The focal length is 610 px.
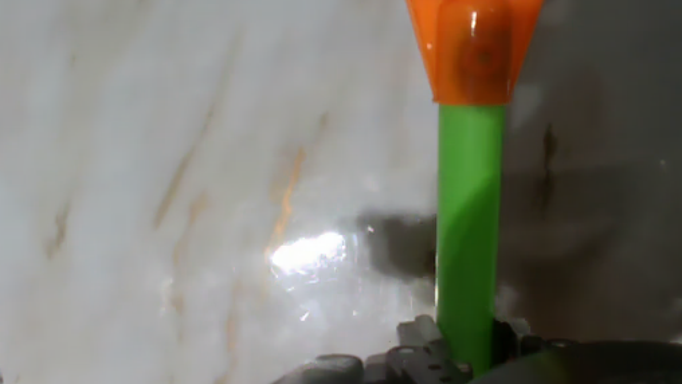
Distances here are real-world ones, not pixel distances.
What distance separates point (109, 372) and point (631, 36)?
1.103 ft

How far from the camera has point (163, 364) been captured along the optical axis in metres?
0.340

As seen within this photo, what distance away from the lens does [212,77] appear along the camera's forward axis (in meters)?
0.334

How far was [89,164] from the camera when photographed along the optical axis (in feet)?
1.119

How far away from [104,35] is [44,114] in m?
0.055

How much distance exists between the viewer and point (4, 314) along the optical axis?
34.7cm

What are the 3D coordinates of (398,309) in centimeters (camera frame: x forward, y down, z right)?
(33.0, 6.4, 3.1)

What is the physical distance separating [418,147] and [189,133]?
125mm

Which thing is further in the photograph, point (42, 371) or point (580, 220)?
point (42, 371)

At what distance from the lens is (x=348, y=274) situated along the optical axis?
332 mm

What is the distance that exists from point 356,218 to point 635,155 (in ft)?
0.498

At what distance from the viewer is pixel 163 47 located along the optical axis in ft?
1.102

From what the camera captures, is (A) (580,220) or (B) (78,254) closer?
(A) (580,220)

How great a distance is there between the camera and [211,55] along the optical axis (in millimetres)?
334

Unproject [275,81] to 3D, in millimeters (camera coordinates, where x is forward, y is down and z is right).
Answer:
(332, -60, -35)

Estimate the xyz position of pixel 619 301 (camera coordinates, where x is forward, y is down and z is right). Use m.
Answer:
(0.321, 0.058, 0.149)

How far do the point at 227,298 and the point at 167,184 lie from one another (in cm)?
7.1

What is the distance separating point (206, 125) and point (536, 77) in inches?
7.08

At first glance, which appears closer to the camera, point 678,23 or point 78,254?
point 678,23

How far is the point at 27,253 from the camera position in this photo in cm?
34.5

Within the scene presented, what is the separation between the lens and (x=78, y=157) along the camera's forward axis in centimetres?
34.1
